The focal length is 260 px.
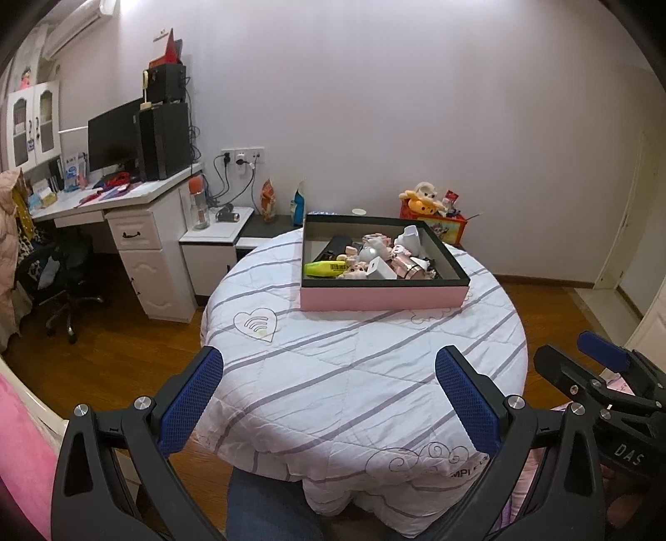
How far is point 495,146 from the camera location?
3.802ft

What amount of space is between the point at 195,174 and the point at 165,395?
57.13 inches

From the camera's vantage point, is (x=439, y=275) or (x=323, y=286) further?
(x=439, y=275)

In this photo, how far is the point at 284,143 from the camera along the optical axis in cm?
122.3

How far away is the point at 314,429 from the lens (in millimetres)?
243

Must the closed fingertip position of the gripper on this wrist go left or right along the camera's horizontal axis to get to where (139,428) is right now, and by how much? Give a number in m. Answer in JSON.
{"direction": "left", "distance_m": 0.056}

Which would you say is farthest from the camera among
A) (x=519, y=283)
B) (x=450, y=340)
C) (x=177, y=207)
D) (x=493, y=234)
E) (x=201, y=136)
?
(x=519, y=283)

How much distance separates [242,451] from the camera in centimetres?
28.0

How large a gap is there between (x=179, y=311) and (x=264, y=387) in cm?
116.4

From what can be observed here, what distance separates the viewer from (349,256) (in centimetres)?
43.9

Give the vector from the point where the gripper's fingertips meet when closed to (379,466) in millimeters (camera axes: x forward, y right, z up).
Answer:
(85, 56, -173)

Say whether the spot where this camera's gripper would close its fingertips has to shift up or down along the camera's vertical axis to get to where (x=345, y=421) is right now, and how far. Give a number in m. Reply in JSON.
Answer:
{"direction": "down", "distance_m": 0.129}

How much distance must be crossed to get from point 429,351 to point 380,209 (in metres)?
1.219

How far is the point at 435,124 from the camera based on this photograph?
1131 mm

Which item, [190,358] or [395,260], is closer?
[395,260]

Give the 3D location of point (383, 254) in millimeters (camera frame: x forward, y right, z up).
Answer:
(484, 107, 37)

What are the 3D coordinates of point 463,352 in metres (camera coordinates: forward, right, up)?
(0.332, 0.202, -0.117)

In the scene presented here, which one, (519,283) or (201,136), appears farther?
(519,283)

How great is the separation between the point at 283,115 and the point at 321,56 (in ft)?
1.250

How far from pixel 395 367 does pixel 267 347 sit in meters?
0.173

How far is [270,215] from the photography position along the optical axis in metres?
1.346

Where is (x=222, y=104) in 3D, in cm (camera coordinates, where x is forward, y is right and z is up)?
(107.0, -55.7, 90.4)

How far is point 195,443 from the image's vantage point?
2.482 ft

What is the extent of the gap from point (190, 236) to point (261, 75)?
90.6cm

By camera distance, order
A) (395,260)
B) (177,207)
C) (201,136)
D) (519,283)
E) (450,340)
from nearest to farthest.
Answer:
(450,340) < (395,260) < (177,207) < (201,136) < (519,283)

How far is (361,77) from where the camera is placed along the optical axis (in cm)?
100.6

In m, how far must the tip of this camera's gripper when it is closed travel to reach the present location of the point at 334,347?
0.217
